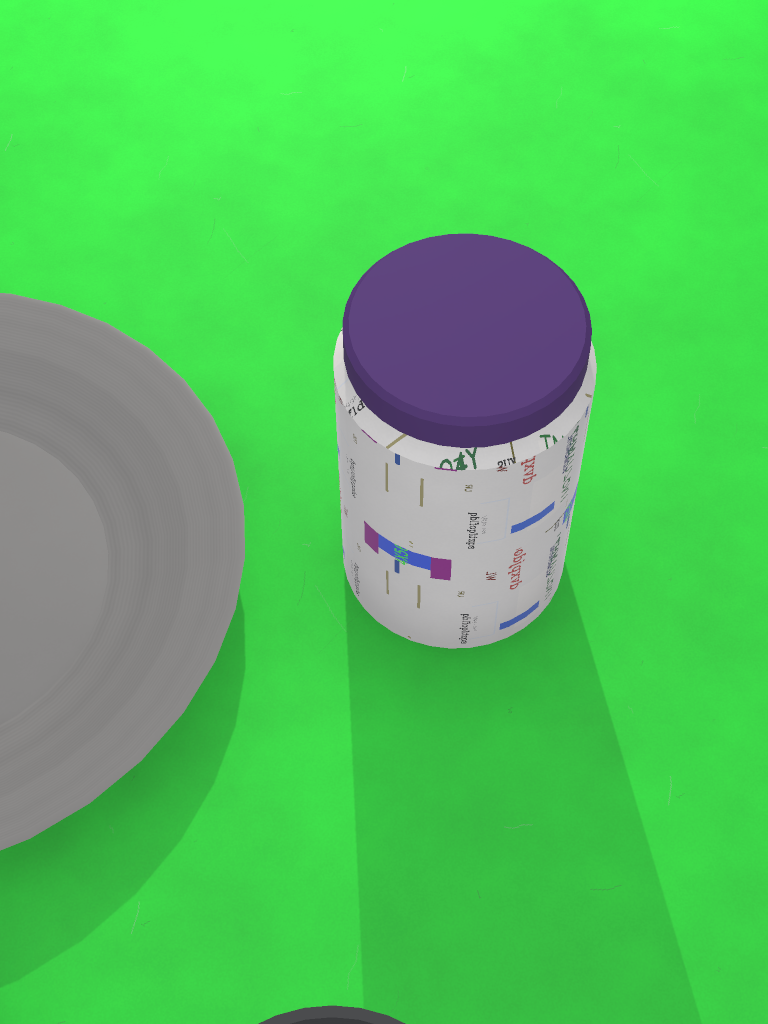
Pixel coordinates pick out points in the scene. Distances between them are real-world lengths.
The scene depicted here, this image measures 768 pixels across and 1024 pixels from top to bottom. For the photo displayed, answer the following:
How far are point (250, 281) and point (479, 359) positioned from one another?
0.23 meters

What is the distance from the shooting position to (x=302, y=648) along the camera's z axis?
58.4 cm

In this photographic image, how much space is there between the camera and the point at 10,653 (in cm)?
57.9

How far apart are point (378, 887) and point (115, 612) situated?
0.14 meters

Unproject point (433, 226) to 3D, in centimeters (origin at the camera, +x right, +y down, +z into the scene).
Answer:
(2.2, -12.7, 70.0)

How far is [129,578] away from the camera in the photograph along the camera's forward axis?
59.3cm

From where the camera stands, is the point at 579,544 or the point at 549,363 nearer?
the point at 549,363

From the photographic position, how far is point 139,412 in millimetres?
624

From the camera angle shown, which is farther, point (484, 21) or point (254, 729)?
point (484, 21)

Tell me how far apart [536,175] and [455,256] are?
23.2 cm

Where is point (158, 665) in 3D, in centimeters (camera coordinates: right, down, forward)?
(-8.1, 5.5, 56.2)

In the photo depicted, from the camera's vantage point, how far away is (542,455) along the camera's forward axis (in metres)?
0.49

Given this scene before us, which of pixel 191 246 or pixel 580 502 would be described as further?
pixel 191 246

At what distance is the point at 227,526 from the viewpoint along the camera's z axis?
58.7cm

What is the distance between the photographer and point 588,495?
62.1 cm

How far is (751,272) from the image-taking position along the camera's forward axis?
2.243 ft

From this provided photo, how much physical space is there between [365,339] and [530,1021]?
226 mm
